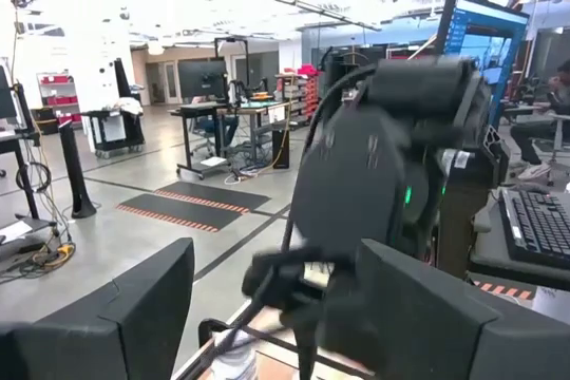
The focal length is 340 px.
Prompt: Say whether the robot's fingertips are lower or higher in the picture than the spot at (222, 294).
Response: Higher.

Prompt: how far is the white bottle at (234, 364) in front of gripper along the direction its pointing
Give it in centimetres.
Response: 18.6 cm.

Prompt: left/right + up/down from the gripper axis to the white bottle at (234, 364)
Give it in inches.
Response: Left 0.9 in, down 9.6 in.

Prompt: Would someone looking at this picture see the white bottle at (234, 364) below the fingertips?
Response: Yes.

